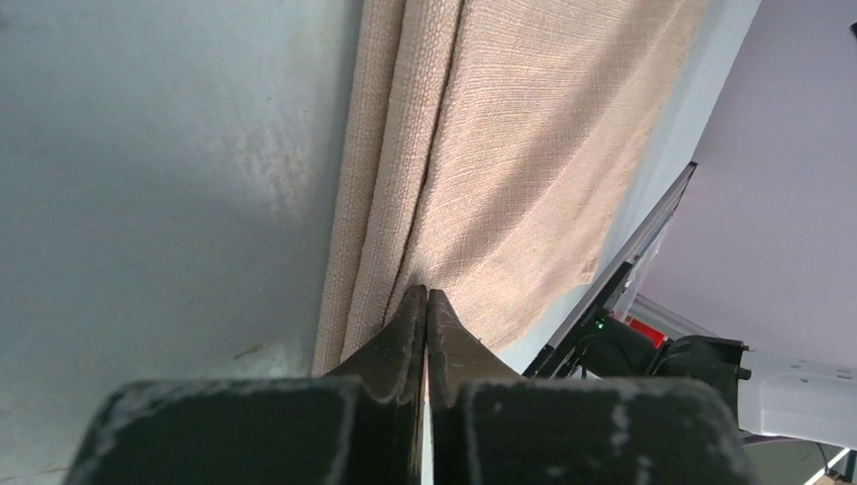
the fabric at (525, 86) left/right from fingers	right by 3.1 centimeters
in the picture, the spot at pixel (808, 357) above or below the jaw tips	below
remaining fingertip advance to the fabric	4.2 centimeters
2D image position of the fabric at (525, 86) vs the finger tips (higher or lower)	higher
